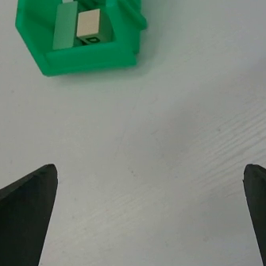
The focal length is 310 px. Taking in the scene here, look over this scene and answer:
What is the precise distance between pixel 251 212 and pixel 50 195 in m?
0.090

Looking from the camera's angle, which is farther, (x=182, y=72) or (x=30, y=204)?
(x=182, y=72)

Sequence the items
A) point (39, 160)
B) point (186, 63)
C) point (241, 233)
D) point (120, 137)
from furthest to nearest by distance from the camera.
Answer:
1. point (39, 160)
2. point (120, 137)
3. point (186, 63)
4. point (241, 233)

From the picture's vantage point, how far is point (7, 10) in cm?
45.9

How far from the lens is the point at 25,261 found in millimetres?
116

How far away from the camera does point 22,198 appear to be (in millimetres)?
113

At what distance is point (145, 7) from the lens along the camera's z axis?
356 mm

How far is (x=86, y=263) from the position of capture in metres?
0.339

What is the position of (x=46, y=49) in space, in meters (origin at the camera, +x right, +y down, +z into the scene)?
(-0.096, -0.093, 0.351)

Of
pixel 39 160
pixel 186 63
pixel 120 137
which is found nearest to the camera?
pixel 186 63

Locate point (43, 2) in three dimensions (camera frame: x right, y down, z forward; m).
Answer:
(-0.102, -0.149, 0.361)

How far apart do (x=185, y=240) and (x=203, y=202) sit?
0.040m

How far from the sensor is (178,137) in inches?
12.35

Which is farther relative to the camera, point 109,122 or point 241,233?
point 109,122

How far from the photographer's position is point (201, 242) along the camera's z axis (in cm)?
28.8

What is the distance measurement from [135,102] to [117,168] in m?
0.074

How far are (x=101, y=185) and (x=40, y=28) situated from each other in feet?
0.607

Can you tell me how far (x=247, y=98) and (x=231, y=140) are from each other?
0.043m

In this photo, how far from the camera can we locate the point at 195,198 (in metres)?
0.297

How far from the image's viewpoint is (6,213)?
0.101 metres

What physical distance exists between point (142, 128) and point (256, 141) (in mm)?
117

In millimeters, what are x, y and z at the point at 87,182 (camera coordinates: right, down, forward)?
(-50, 56, 353)

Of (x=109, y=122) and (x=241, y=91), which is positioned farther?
(x=109, y=122)
